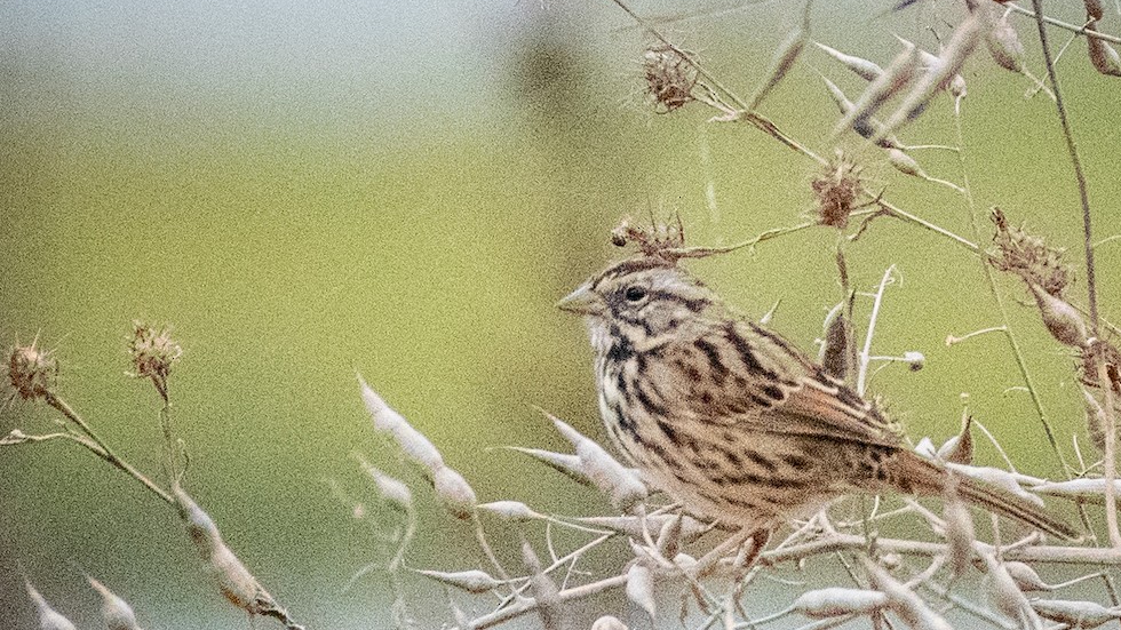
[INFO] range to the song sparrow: 0.549 m
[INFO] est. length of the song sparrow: 0.152 m
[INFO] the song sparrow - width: 0.053 m
